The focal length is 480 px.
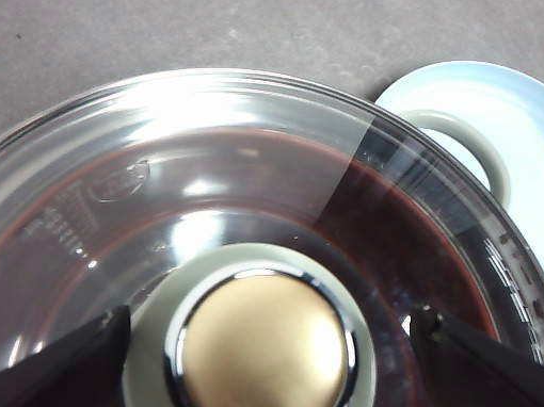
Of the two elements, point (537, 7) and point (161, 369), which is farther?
point (537, 7)

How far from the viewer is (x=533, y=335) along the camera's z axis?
17.8 centimetres

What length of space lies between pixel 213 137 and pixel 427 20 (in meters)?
0.298

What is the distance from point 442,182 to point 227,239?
0.094 m

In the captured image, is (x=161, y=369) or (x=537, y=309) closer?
(x=161, y=369)

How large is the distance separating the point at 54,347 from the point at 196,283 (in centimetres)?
3.4

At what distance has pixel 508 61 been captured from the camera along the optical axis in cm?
41.4

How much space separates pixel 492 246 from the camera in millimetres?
190

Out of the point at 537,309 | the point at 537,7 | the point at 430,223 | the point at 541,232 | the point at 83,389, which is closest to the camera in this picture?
the point at 83,389

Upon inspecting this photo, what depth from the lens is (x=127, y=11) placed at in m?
0.386

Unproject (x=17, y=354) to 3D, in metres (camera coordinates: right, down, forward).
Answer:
(-0.093, 0.056, 0.177)

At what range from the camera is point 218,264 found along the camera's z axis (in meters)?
0.121

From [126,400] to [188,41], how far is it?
1.039 feet

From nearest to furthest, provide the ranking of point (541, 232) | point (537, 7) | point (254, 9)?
point (541, 232)
point (254, 9)
point (537, 7)

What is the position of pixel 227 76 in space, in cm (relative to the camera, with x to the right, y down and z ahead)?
(-1.8, -5.2, 20.0)

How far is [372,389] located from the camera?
0.126m

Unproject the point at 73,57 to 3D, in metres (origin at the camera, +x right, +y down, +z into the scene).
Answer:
(-0.147, -0.108, 0.363)

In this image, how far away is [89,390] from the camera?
0.106 meters

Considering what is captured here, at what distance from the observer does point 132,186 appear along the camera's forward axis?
201 millimetres

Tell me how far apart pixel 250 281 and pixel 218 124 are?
0.101 m

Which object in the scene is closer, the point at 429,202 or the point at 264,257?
the point at 264,257

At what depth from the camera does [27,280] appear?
0.601ft
